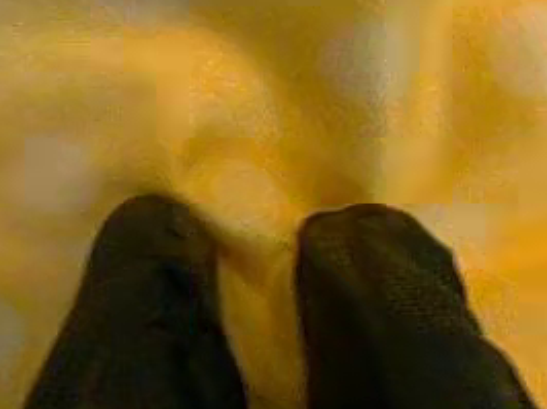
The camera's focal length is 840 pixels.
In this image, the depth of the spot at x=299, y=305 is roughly 8.8 cm.
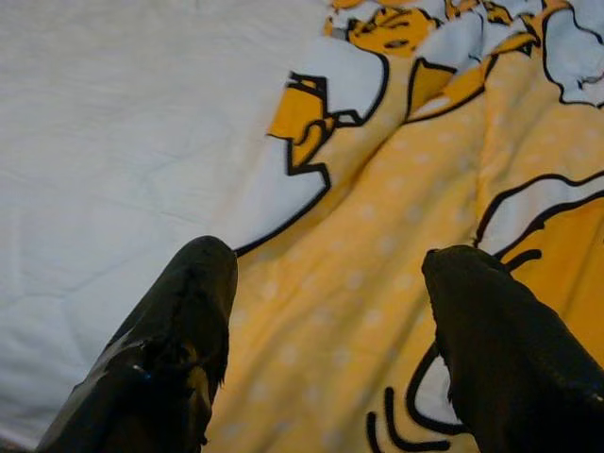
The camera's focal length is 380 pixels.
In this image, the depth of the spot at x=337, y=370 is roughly 20.3 cm.
